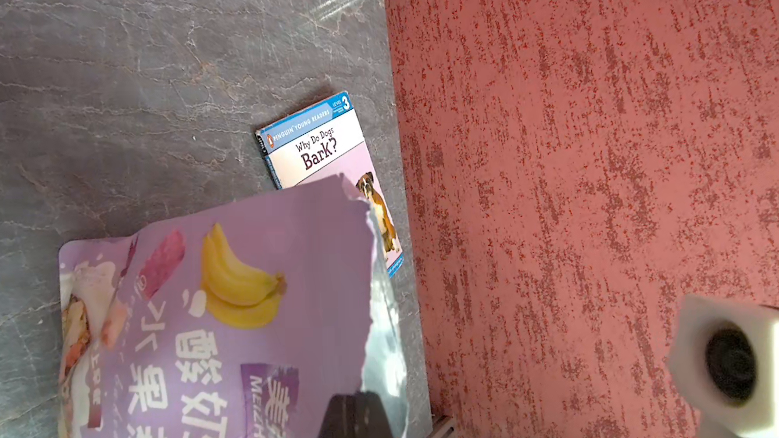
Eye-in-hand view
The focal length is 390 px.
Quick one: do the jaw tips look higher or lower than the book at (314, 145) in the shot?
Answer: In the shot, the jaw tips appear lower than the book at (314, 145).
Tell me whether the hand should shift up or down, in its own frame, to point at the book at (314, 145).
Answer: It's down.
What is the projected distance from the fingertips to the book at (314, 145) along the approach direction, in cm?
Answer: Something like 34.8 cm.
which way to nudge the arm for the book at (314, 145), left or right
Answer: The book at (314, 145)? left.
